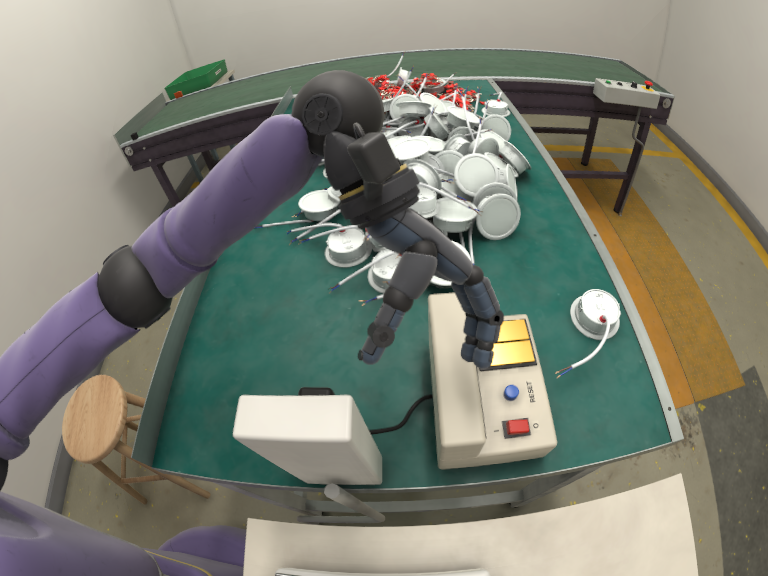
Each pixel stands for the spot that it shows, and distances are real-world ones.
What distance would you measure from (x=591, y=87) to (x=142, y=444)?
1.84 metres

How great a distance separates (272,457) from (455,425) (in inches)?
7.03

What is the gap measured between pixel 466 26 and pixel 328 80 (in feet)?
8.92

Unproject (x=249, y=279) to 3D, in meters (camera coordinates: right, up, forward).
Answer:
(-0.258, 0.016, 0.669)

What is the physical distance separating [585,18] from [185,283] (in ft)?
10.48

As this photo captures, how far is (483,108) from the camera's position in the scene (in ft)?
3.43

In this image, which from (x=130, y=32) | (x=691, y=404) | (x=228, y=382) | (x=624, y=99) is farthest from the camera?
(x=130, y=32)

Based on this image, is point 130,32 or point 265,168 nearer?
point 265,168

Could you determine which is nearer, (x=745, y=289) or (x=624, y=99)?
(x=624, y=99)

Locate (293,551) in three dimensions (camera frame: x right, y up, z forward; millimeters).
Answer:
(-112, -327, 363)

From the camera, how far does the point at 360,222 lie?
267 mm

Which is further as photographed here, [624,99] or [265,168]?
[624,99]

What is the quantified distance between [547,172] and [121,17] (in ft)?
8.35

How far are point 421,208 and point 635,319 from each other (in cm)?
41.6

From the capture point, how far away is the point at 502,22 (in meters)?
2.12

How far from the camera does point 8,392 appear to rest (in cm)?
21.5

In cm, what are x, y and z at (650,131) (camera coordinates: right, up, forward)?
(233.2, 136.9, 240.1)

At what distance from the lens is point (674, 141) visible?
2.25m

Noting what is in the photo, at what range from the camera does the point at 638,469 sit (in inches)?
37.29

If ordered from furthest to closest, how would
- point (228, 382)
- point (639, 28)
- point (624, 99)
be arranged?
point (639, 28), point (624, 99), point (228, 382)

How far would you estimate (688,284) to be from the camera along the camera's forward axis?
1.39 metres

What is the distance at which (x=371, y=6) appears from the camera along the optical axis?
207.2 cm

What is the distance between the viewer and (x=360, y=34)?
2243 mm
